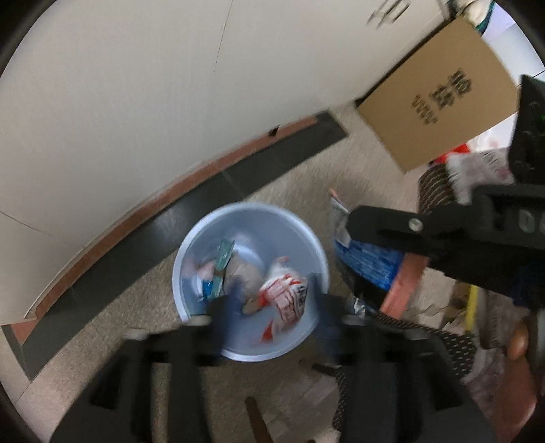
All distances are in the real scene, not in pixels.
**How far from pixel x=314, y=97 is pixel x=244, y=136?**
0.263 m

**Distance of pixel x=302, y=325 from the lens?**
0.326 m

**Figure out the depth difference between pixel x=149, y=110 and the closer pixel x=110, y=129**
0.031 m

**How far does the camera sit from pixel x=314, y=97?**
0.563 m

